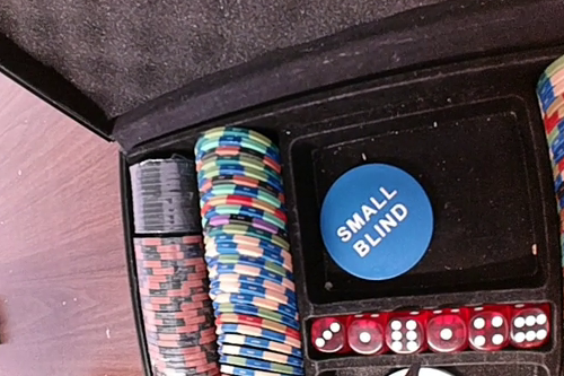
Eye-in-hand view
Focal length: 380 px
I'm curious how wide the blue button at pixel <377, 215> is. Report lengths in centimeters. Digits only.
4.7
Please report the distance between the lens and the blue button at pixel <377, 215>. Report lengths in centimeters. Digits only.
15.4
